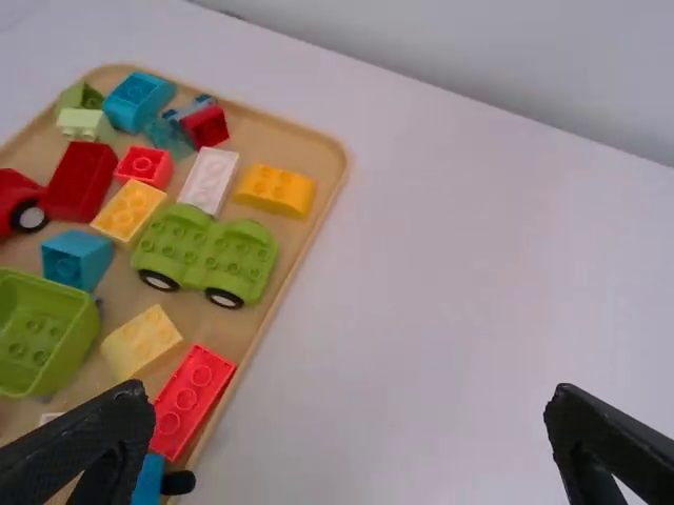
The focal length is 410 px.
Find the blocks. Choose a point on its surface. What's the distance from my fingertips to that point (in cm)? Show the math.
Where the fingertips would meet: at (348, 405), depth ≈ 9.5 cm
Blocks: at (194, 396), depth ≈ 25.6 cm
Forward = object depth - fingertip depth = 25.6 - 9.5 = 16.1 cm
Right of the fingertips ≈ -9.6 cm
Down from the fingertips ≈ 5.3 cm
Total distance = √(forward² + right² + down²) = √(16.1² + (-9.6)² + 5.3²) = 19.5 cm
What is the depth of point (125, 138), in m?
0.359
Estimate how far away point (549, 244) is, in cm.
34.5
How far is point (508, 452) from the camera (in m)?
0.267
